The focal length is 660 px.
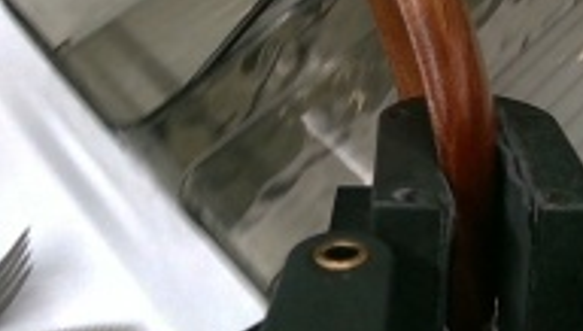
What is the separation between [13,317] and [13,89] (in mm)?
124

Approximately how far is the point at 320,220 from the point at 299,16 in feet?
0.268

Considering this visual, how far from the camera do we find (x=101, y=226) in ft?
0.947

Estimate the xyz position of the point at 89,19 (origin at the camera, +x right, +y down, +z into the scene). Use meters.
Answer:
(-0.102, -0.076, 0.352)

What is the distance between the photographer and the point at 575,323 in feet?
0.232

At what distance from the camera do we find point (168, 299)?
261mm

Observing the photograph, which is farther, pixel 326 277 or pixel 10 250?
pixel 10 250

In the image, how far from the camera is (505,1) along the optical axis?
244 mm

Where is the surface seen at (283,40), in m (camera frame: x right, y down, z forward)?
(-0.002, -0.042, 0.222)

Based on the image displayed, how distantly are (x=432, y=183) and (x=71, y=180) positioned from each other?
0.256 m

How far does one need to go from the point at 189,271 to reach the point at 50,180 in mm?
88

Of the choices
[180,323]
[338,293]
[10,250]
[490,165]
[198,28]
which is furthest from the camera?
[198,28]

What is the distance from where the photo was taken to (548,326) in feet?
0.234

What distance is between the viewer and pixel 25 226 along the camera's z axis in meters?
0.300

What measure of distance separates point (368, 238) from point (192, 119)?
6.04 inches

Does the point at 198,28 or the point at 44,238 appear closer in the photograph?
the point at 44,238

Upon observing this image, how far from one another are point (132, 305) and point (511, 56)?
7.16 inches

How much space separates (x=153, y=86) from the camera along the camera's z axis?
1.063 feet

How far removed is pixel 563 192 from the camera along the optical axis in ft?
0.229

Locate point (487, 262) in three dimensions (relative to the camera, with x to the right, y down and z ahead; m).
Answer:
(0.025, 0.012, 0.083)

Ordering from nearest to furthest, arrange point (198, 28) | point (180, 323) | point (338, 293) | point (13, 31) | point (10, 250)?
point (338, 293)
point (180, 323)
point (10, 250)
point (198, 28)
point (13, 31)

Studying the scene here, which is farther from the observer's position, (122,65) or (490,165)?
(122,65)

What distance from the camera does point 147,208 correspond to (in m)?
0.287
